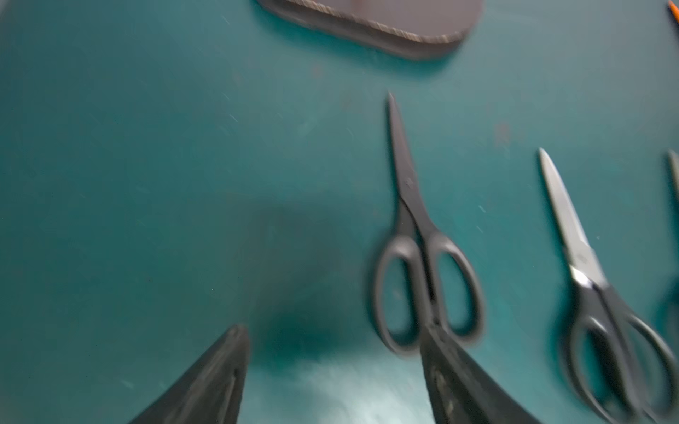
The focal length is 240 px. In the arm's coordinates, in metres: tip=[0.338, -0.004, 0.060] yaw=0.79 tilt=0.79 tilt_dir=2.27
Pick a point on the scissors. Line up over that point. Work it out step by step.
Scissors: pixel (604, 315)
Going straight down, the gripper lands at: (328, 322)
Offset right in the picture ≈ 0.177 m
Offset up in the picture ≈ 0.002 m
Picture right, in the arm's axes = (cos(yaw), sin(yaw)) = (cos(0.79), sin(0.79)) = (0.704, 0.710)
Picture up, in the arm's axes = (-sin(yaw), cos(yaw)) = (-0.710, 0.704)
Move = offset right × picture right + offset up × picture up = 0.177 × (0.704, 0.710) + 0.002 × (-0.710, 0.704) = (0.123, 0.127) m
Target = tip + move = (0.338, -0.004) + (0.123, 0.127) = (0.461, 0.123) m
Length of the move = √(0.123² + 0.127²) = 0.177 m
Lined up to begin with (within 0.02 m)? 0.177 ≥ 0.02, so no
